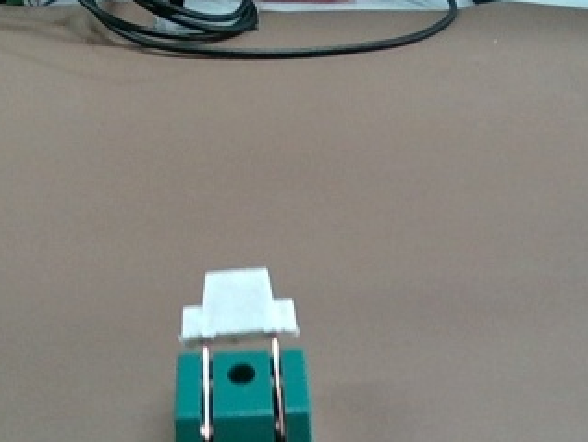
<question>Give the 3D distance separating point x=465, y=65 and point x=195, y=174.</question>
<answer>229 millimeters</answer>
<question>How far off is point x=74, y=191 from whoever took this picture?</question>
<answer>383 millimeters</answer>
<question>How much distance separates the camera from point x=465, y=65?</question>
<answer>518 millimeters</answer>
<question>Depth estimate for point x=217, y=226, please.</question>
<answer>359 millimeters</answer>
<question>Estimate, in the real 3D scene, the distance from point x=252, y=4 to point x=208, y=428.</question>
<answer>433 millimeters</answer>
